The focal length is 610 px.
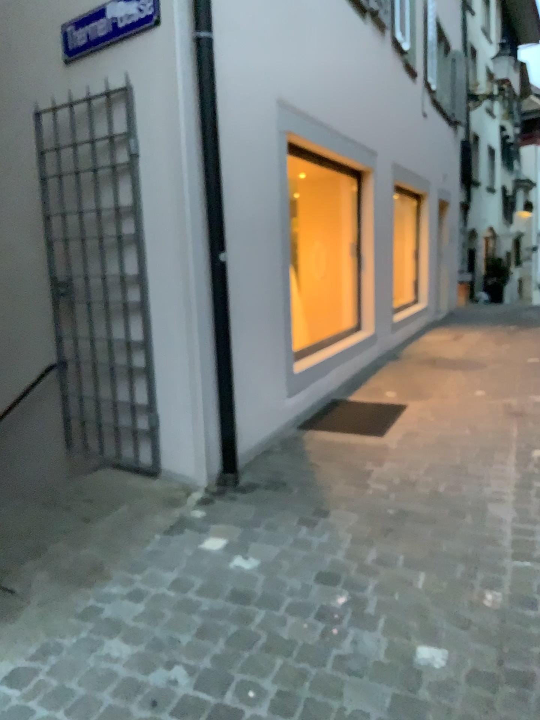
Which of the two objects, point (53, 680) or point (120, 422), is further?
point (120, 422)

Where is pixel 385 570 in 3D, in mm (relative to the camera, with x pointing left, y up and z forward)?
(-459, -862, 2391)

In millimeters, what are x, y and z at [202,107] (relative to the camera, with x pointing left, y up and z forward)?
(333, 1231, 3049)

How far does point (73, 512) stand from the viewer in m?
3.03

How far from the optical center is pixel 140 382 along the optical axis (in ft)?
11.4

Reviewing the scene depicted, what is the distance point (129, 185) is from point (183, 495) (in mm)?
1691

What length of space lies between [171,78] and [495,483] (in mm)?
2639

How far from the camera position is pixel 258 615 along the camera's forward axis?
211 cm

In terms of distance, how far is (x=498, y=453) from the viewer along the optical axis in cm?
364

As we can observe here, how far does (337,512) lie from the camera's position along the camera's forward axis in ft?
9.63

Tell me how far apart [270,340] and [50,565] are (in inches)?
76.6

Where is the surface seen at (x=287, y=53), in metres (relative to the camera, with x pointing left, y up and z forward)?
(-0.12, 2.00, 4.06)

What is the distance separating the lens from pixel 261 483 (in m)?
3.31

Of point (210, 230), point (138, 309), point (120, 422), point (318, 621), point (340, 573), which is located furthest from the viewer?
point (120, 422)

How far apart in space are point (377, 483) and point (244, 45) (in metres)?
2.55

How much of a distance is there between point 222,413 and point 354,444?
3.36 feet

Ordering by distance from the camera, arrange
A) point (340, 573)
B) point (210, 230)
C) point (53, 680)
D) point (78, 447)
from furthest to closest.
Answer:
point (78, 447), point (210, 230), point (340, 573), point (53, 680)

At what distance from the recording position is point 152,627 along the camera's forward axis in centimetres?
205

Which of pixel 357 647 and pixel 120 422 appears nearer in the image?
pixel 357 647

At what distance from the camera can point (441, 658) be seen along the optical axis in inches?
74.3

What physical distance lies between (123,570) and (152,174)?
194 cm

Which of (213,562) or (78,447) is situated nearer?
(213,562)

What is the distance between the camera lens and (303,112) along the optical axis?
171 inches
